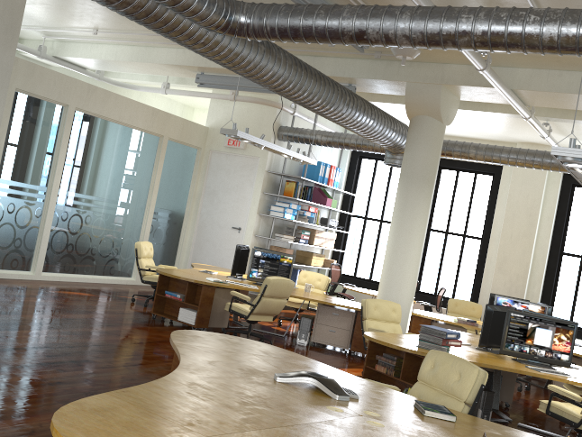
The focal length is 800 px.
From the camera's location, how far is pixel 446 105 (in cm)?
1222

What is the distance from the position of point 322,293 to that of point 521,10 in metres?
8.60

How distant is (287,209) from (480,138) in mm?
4738

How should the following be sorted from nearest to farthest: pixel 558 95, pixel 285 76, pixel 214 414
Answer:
1. pixel 214 414
2. pixel 285 76
3. pixel 558 95

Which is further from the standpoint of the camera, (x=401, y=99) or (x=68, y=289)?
(x=401, y=99)

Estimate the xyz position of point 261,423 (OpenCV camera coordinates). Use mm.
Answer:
(-152, 997, 4008)

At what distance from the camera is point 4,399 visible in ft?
19.3

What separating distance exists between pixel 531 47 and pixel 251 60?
3355 mm

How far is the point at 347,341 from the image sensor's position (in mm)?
12598

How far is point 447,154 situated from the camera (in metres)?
14.7

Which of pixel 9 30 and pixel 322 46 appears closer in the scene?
pixel 9 30

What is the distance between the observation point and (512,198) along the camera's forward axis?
17970 mm

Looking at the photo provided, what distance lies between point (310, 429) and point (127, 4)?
4317mm

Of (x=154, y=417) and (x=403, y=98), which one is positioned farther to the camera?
(x=403, y=98)

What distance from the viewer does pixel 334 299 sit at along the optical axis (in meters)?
13.0

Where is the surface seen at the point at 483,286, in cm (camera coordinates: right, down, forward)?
(403, 144, 1829)

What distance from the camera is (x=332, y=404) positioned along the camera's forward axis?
16.0 feet

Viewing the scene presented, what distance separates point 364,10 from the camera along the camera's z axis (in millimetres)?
6915

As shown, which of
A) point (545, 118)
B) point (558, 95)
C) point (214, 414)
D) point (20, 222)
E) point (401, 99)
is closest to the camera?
point (214, 414)

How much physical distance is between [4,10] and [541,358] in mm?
7560

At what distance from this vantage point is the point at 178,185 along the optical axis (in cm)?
1668

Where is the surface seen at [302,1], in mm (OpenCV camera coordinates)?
(125, -2452, 9064)

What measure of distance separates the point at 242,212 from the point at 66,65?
4719 millimetres
